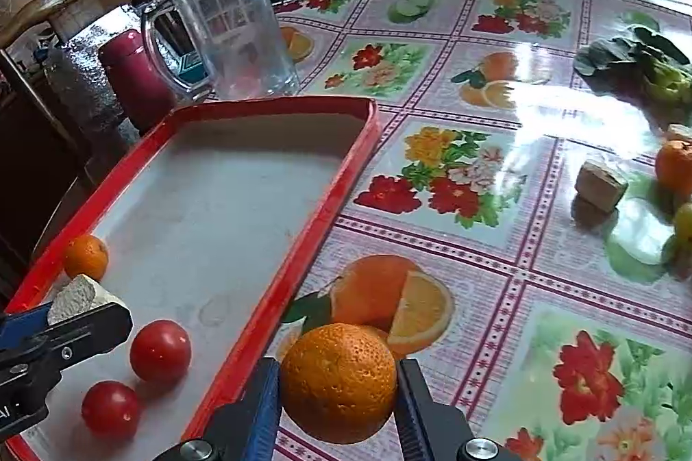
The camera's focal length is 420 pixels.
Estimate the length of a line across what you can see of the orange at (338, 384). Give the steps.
Actual span ~ 3.4 cm
Edge pixels: (338, 323), (338, 443)
Apparent span = 443 - 323 = 120 px
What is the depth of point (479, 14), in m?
0.356
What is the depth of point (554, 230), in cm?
20.5
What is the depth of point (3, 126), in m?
0.839
